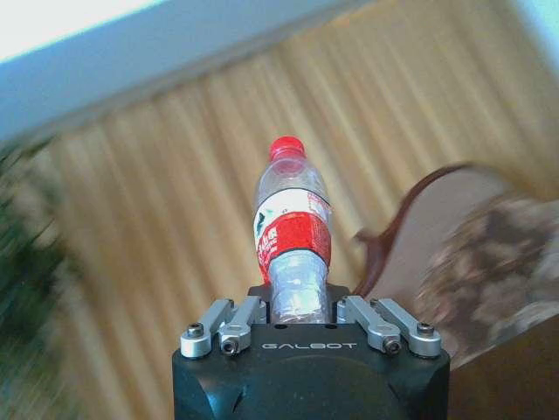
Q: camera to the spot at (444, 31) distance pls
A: ~2.42 meters
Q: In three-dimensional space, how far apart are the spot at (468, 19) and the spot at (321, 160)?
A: ~1.53 meters
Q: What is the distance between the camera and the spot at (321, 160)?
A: ~2.18 meters
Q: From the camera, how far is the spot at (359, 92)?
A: ~2.33 meters
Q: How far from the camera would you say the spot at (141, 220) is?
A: ~2.12 meters
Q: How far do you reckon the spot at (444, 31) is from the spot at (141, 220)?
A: ~2.43 meters
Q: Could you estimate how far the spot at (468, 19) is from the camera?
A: ~2.44 meters
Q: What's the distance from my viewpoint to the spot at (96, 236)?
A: ~2.09 meters
